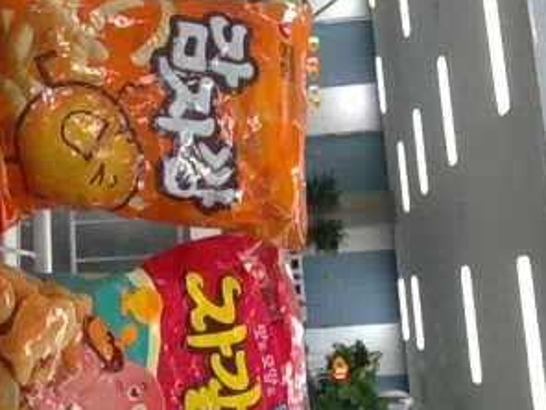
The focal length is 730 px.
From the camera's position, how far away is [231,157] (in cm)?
45.2

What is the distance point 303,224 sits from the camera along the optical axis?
1.593ft

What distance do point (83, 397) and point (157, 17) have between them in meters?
0.226

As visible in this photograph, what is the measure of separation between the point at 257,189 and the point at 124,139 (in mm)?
92

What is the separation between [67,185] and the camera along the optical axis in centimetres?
41.6

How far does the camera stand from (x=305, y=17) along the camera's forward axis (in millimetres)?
507

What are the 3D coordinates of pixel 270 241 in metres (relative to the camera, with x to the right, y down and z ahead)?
(-0.002, 0.023, 0.478)

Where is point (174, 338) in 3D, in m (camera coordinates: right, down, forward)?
(-0.058, 0.078, 0.423)

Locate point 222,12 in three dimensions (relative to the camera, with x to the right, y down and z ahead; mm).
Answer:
(-33, -124, 461)

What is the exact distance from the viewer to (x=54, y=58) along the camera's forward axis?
1.325 ft

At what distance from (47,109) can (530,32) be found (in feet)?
1.050

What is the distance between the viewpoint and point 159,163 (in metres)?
0.432

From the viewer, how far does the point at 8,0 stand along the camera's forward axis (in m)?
0.404

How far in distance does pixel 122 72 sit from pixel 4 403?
195 mm

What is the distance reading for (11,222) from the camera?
417 millimetres

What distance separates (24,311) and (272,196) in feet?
0.563

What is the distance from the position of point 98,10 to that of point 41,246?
6.91 inches

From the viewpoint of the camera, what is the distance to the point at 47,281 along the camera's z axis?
1.317 ft
